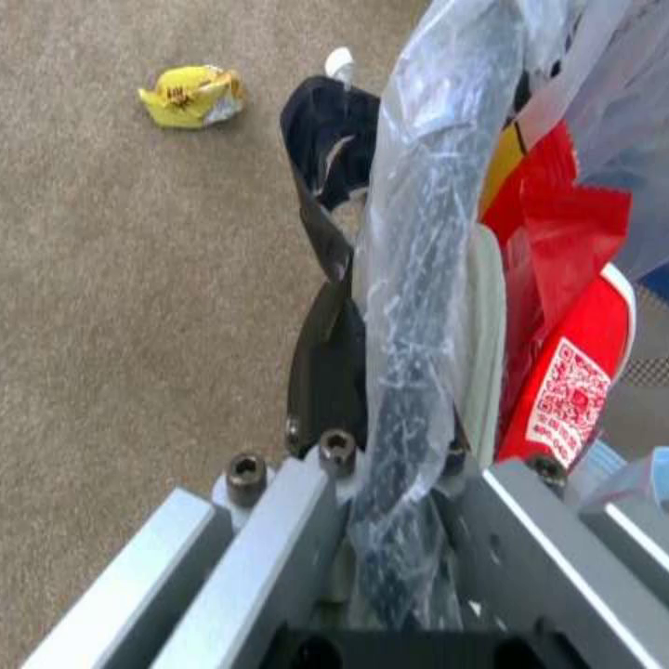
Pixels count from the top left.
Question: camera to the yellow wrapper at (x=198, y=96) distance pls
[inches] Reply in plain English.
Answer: The distance from the camera to the yellow wrapper at (x=198, y=96) is 17.0 in.

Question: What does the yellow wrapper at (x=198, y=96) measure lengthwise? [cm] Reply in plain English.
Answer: Measured along its longest side, the yellow wrapper at (x=198, y=96) is about 9.5 cm.

